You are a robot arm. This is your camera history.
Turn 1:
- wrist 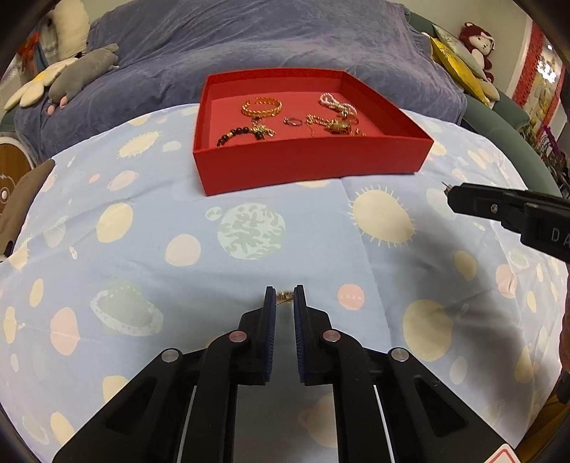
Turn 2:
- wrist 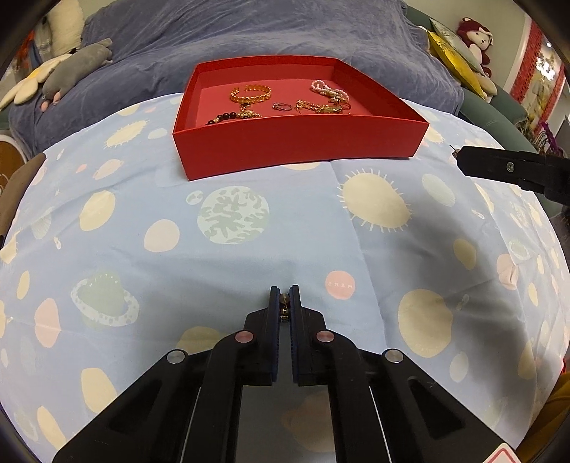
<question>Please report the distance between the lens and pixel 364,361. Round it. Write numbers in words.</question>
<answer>Three inches.</answer>
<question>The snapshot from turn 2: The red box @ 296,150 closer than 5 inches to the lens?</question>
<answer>Nope.</answer>
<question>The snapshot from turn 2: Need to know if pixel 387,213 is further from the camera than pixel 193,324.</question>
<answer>Yep.</answer>
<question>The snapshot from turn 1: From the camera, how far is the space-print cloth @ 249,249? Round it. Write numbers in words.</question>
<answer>Six inches.</answer>
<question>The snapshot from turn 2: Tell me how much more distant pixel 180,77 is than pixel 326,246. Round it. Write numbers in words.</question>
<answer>Fifteen inches.</answer>
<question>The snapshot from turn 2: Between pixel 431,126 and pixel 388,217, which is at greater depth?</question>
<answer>Pixel 431,126.</answer>
